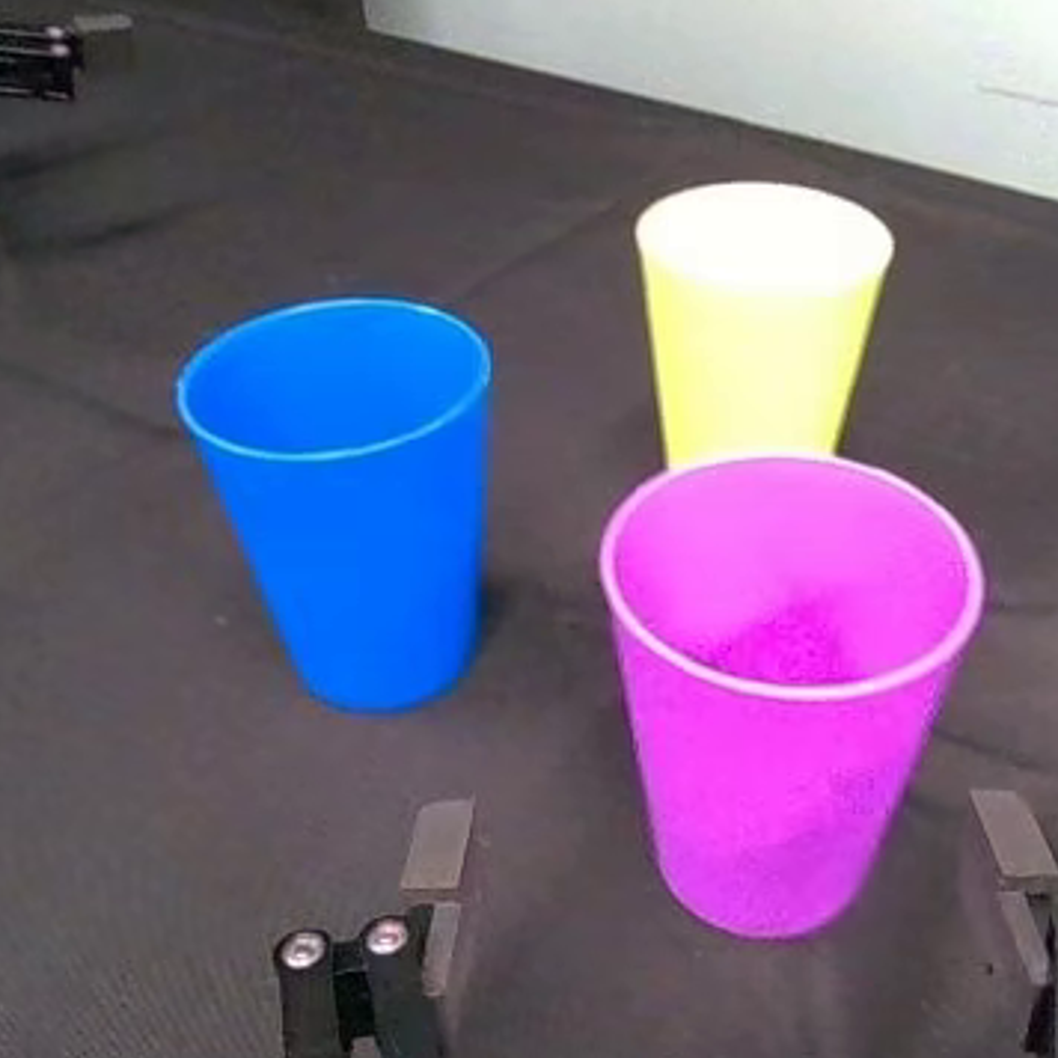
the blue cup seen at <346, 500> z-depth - 227 mm.
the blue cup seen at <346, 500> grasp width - 53 mm.
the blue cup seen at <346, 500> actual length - 94 mm.
